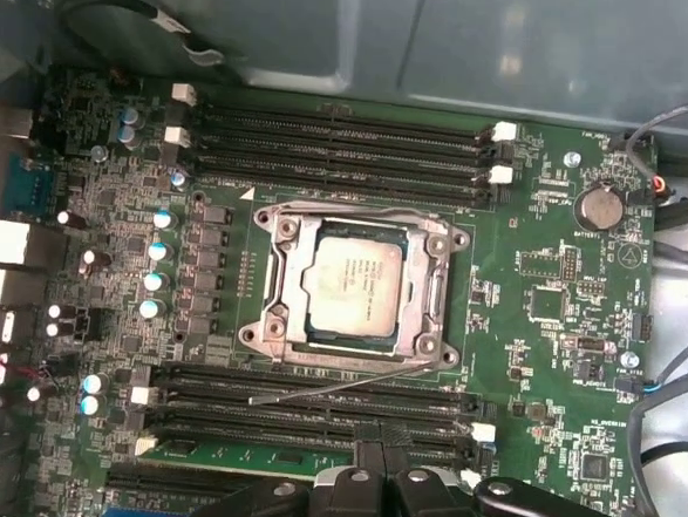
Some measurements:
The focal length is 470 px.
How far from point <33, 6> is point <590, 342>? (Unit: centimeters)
About 26.7 centimeters.
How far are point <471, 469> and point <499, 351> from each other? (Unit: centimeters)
Somewhere around 5.5 centimeters.
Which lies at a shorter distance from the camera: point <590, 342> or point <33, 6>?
Point <33, 6> is nearer the lens.
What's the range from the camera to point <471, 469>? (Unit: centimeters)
That's 19.9 centimeters.
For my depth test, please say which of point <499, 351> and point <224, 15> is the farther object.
That would be point <499, 351>.
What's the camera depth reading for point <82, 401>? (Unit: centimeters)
Point <82, 401> sits about 20.6 centimeters away.
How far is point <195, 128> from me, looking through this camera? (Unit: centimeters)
About 21.7 centimeters.
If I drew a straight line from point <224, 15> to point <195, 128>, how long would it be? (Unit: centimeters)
About 5.4 centimeters, straight-line.
